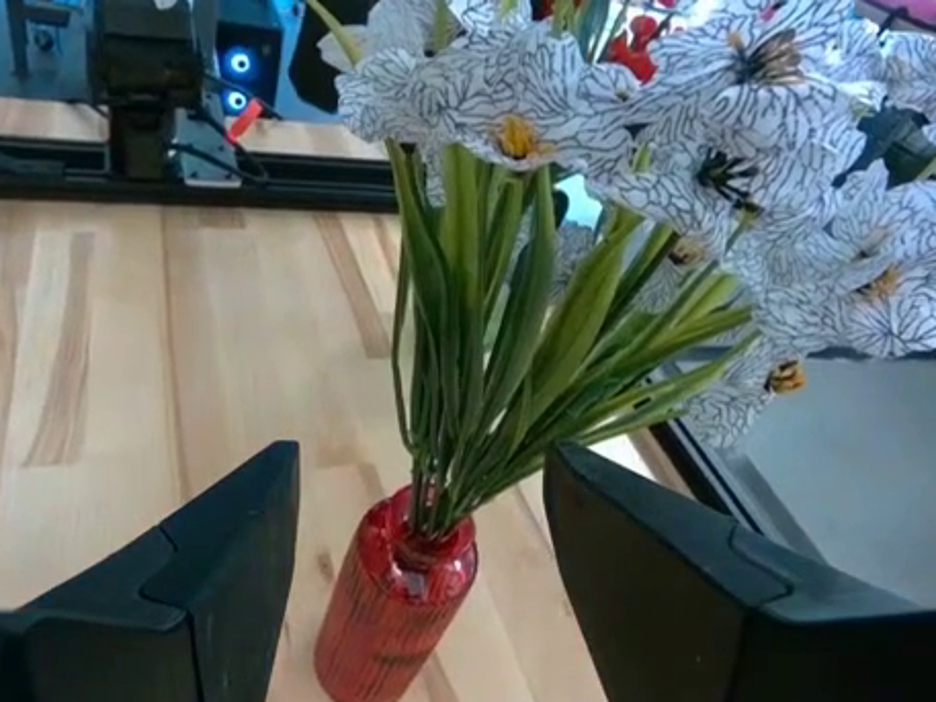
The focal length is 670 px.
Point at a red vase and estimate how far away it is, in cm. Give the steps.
Position in the image: (404, 582)
Endpoints: (339, 578), (443, 630)
Size in pixels = √((443 - 339)² + (630 - 578)²) = 116 px
True size ≈ 4.7 cm
Distance from the camera = focal length × true size / size in pixels = 670 × 4.7 / 116 = 27.1 cm
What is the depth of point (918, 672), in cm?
4.4
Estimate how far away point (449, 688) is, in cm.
33.8
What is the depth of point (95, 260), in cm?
51.9
